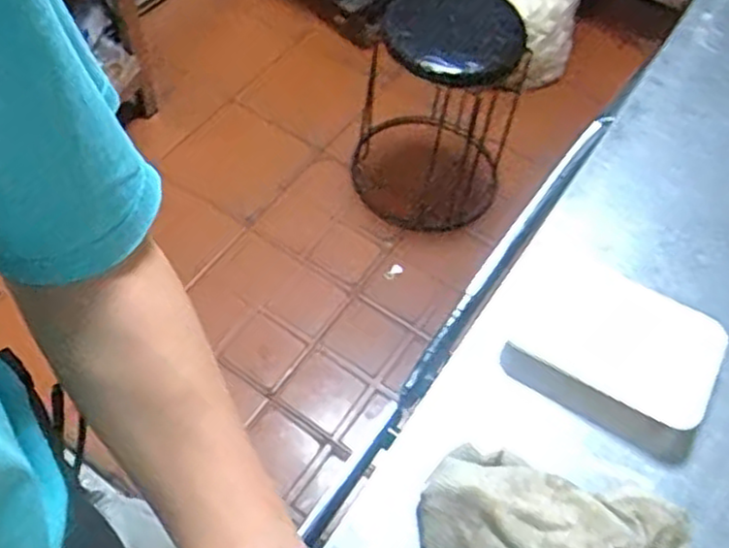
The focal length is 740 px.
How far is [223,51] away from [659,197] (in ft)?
5.425

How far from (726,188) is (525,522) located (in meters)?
0.442

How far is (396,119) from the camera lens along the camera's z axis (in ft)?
5.830

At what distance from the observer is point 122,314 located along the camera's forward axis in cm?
37.3

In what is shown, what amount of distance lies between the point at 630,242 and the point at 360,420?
2.788 ft

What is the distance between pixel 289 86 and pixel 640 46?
1.048m

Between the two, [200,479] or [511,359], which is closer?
[200,479]

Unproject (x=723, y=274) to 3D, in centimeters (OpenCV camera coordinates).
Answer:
(34.5, -0.1, 73.8)

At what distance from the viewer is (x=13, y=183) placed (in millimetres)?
303

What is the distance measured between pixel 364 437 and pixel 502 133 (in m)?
0.853

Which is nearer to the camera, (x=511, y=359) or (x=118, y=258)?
(x=118, y=258)

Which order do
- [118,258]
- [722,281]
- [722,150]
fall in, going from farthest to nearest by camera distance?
[722,150]
[722,281]
[118,258]

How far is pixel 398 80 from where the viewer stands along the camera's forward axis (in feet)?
5.946

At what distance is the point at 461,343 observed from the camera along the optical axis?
0.783 metres

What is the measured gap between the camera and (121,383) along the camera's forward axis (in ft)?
1.228

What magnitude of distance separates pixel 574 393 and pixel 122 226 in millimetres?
434

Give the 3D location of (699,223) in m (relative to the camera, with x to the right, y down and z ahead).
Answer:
(0.334, -0.053, 0.762)

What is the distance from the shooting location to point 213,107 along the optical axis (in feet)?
6.457

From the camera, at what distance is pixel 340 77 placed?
206.1 centimetres

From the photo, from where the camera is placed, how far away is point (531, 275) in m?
0.768

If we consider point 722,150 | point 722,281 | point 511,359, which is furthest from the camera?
point 722,150

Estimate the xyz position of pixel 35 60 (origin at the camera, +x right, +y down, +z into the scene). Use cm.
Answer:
(-13.4, -8.7, 28.6)

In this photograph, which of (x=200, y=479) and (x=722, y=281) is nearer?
(x=200, y=479)
